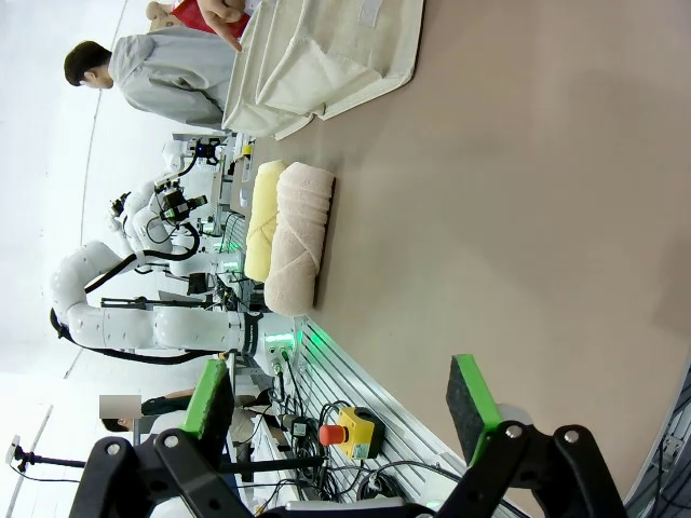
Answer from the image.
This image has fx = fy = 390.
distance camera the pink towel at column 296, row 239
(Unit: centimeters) 53.7 centimeters
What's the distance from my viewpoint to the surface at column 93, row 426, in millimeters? 3429 millimeters
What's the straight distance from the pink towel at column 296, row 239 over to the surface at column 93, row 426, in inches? 171.8 inches
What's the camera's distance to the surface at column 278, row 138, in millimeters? 882 millimeters
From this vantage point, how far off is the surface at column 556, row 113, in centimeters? 22.0 centimeters
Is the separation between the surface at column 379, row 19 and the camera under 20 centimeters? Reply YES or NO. NO
